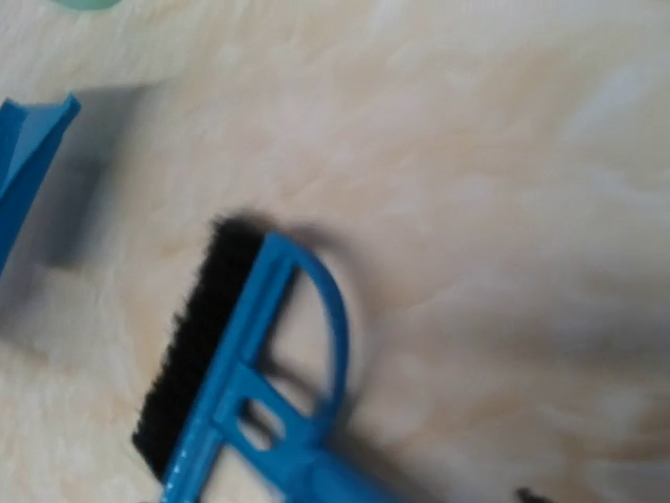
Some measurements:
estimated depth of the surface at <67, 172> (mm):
289
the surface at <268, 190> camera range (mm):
186
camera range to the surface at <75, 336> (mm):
249
